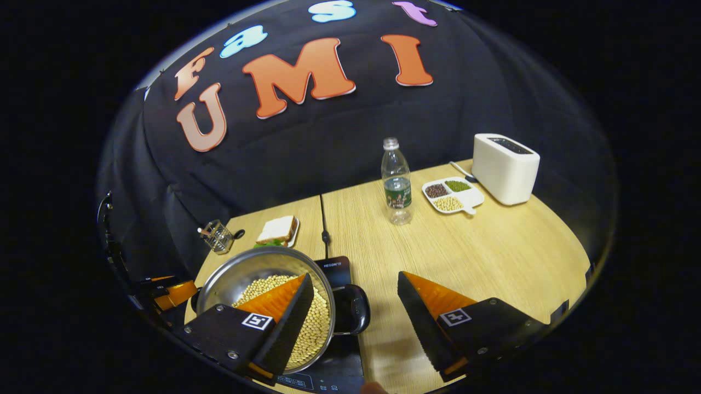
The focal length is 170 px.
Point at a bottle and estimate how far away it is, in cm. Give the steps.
Location: (395, 167)
Opposite edges: (382, 182), (410, 179)
Size in the image = sqrt((410 - 382)^2 + (182 - 179)^2) = 28 px
Real size ≈ 6.0 cm
Distance = focal length * real size / size in the image = 170 * 6.0 / 28 = 36.4 cm
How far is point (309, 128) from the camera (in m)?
0.556
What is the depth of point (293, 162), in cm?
62.6
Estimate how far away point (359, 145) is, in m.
0.626
